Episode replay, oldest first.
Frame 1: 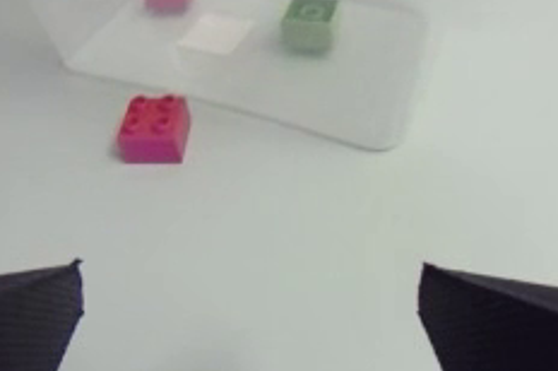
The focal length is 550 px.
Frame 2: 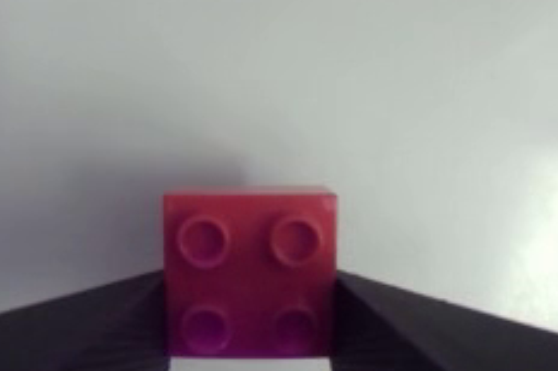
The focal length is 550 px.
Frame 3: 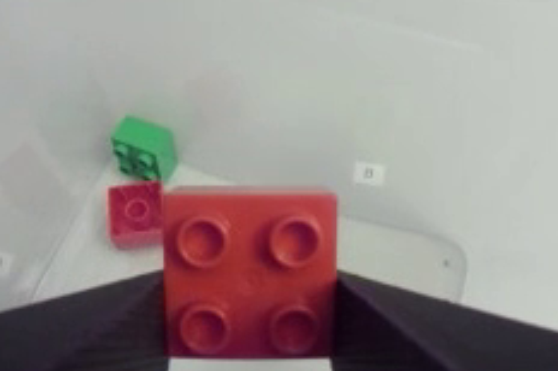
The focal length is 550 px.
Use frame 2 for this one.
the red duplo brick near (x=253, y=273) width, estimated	0.03 meters
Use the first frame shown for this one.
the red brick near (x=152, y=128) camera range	0.28 meters
